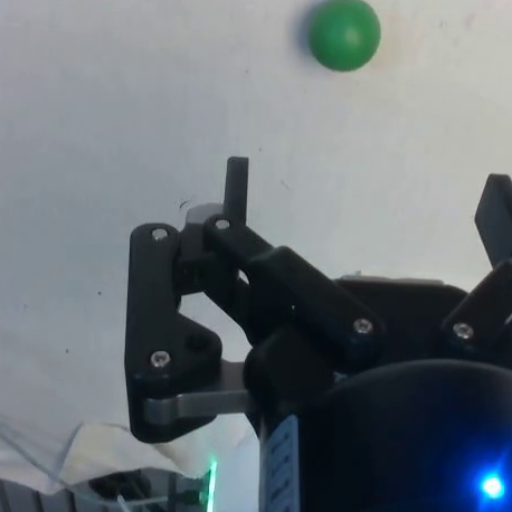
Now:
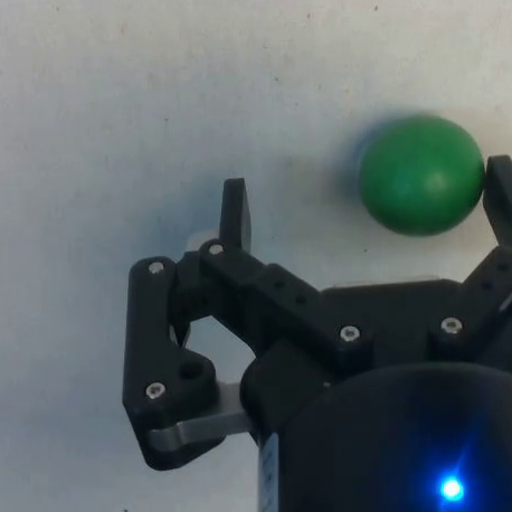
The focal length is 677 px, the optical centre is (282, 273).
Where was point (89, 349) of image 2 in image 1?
[109, 141]
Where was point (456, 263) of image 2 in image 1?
[360, 113]
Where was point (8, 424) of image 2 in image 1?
[35, 197]
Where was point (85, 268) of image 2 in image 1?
[122, 74]
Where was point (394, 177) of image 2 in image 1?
[328, 25]
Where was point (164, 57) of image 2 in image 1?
out of view
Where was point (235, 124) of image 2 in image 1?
out of view
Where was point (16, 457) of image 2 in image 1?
[32, 229]
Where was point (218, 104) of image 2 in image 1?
out of view
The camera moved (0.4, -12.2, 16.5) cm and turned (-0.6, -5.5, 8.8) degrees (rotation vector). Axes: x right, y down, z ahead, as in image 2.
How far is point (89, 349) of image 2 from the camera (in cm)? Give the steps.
In image 1: (109, 141)
Lens distortion: small
Without the rotation = (109, 141) rotated by (0.6, 5.5, -8.8) degrees = (158, 159)
Shift in y = 159 - 349 = -190 px
Pixels from centre = 159 - 273 = -114 px
Depth = (focal length · move down - pixels from centre · move ahead) / shift = (677 · (-12.2) - (-114) · 16.5) / (-190) = (-8259.4 - (-1881)) / (-190) = -6378.4 / (-190) = 33.6 cm
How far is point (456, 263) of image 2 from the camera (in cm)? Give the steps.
In image 1: (360, 113)
Lens distortion: small
Without the rotation = (360, 113) rotated by (0.6, 5.5, -8.8) degrees = (400, 88)
Shift in y = 88 - 263 = -175 px
Pixels from centre = 88 - 273 = -185 px
Depth = (focal length · move down - pixels from centre · move ahead) / shift = (677 · (-12.2) - (-185) · 16.5) / (-175) = (-8259.4 - (-3052.5)) / (-175) = -5206.9 / (-175) = 29.8 cm
